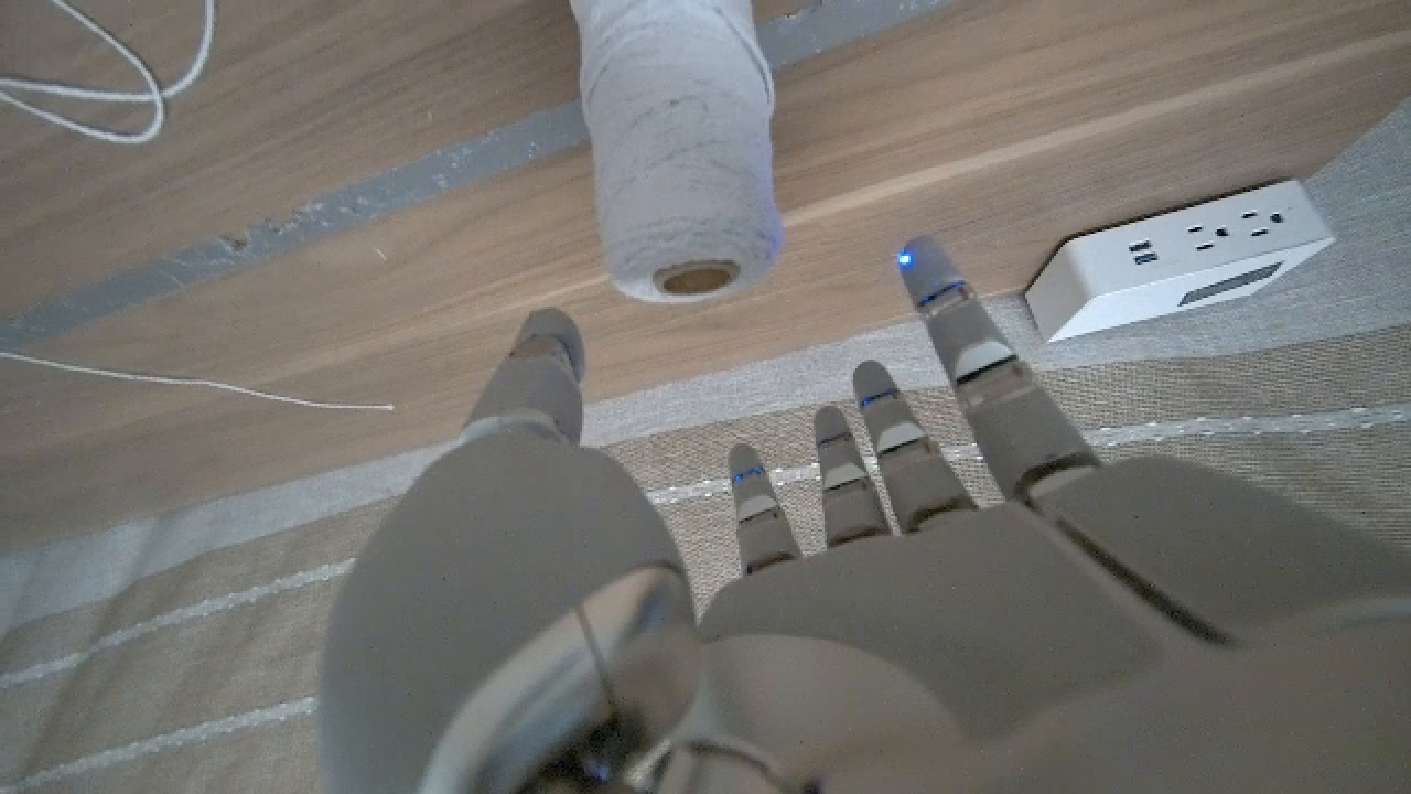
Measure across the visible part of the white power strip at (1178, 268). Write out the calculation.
Physical size ≈ 6.6 cm
Opposite edges: (1164, 213), (1189, 307)
Size in pixels = sqrt((1189 - 1164)^2 + (307 - 213)^2) = 97 px
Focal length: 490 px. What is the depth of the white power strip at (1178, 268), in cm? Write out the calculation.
Distance = focal length * physical size / size in pixels = 490 * 6.6 / 97 = 33.3 cm
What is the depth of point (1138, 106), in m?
0.242
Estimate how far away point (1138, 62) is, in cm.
21.8
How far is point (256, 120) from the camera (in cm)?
18.0
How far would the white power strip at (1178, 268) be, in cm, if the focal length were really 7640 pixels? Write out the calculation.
Distance = focal length * physical size / size in pixels = 7640 * 6.6 / 97 = 519.8 cm
